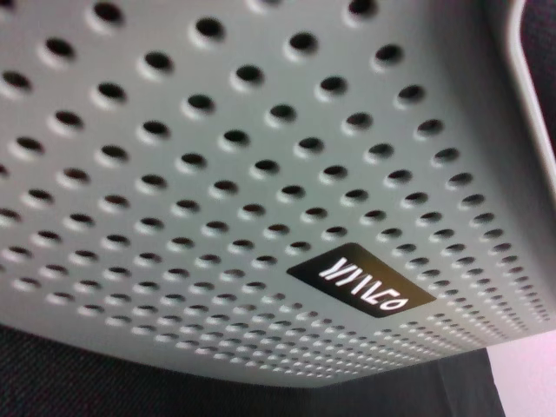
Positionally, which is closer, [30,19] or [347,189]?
[30,19]

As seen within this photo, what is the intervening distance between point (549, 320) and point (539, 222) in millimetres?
101

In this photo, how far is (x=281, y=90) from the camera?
87mm

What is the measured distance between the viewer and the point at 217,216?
114 mm

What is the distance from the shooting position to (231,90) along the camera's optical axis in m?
0.09

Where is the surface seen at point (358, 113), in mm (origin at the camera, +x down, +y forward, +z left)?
(-17, 93, -15)

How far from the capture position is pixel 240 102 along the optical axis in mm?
88

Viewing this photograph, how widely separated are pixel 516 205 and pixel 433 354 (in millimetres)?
138

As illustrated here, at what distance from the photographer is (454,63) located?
0.09m

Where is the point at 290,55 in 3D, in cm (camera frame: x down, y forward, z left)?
(-2.4, 8.2, -0.3)

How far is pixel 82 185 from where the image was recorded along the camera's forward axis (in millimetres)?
102

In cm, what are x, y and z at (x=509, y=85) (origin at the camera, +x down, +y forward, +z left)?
(-2.2, 9.2, -4.1)

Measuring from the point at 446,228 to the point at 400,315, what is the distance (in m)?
0.06

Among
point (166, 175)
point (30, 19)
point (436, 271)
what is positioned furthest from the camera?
point (436, 271)

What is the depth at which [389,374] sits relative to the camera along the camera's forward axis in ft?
1.32

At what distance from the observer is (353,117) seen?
0.307 ft

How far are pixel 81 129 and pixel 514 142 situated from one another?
0.08 m

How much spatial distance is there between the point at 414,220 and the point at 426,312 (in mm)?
65

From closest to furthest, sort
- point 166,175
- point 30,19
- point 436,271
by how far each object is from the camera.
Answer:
point 30,19 → point 166,175 → point 436,271

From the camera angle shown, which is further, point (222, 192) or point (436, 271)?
point (436, 271)

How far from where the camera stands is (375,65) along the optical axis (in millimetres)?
85

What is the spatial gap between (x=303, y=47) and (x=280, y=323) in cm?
10.6

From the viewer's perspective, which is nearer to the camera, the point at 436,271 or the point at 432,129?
the point at 432,129
